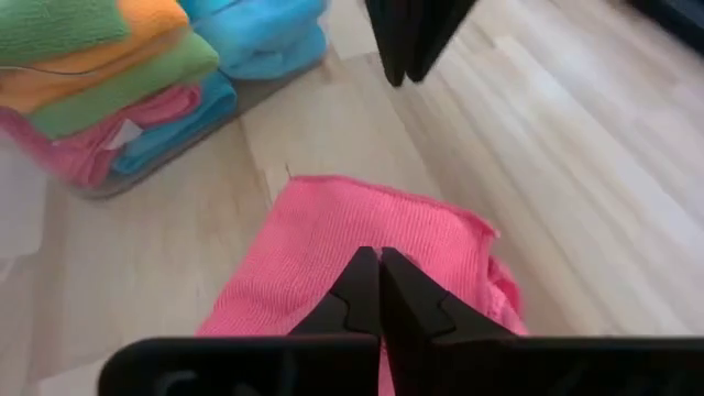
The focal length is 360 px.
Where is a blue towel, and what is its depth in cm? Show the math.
Position in the image: (162, 138)
Endpoints: (126, 174), (230, 85)
Size in pixels = sqrt((230 - 126)**2 + (174 - 85)**2) = 137 px
Real size ~ 9.1 cm
Distance from the camera = focal length * real size / size in pixels = 360 * 9.1 / 137 = 23.9 cm
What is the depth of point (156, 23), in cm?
18.7
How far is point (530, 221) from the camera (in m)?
0.225
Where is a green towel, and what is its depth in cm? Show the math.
Position in the image: (184, 64)
Endpoints: (43, 132), (212, 47)
Size in pixels = sqrt((212 - 43)**2 + (132 - 47)**2) = 189 px
Real size ~ 10.1 cm
Distance from the camera = focal length * real size / size in pixels = 360 * 10.1 / 189 = 19.2 cm
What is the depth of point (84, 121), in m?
0.189
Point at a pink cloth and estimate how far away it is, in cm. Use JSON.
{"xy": [265, 309], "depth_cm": 17.1}
